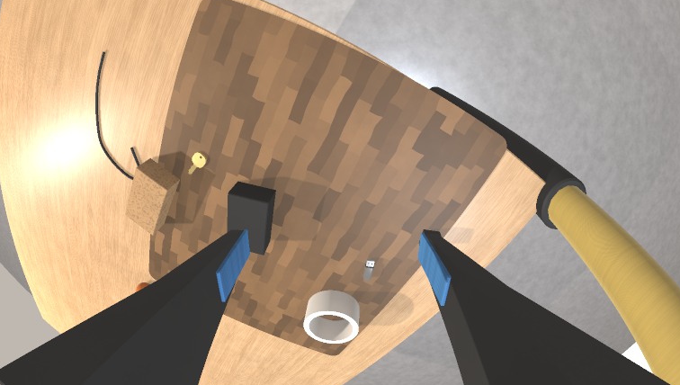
Camera-to-box at [151, 195] range?
A: 15.5 in B: 1.5 in C: 3.2 in D: 7.1 in
A

Tell me the distance from the viewpoint to the block at [252, 213].
A: 3.5 in B: 15.4 in C: 5.7 in D: 9.4 in
B

What margin of depth does the spot at [469, 30] have over the USB stick at [369, 269]?
A: 12.3 in B: 24.2 in C: 48.0 in
B

So how far away from us is the key at [197, 161] in this picture?
A: 33.8 in B: 7.4 in C: 3.5 in D: 15.8 in
D

how far between the box at [151, 195] and the block at [252, 213]
A: 12.7 in B: 6.7 in
B

How far is the spot at [224, 131] from me, looking through this camera?
A: 15.0 in B: 6.9 in C: 32.9 in
A

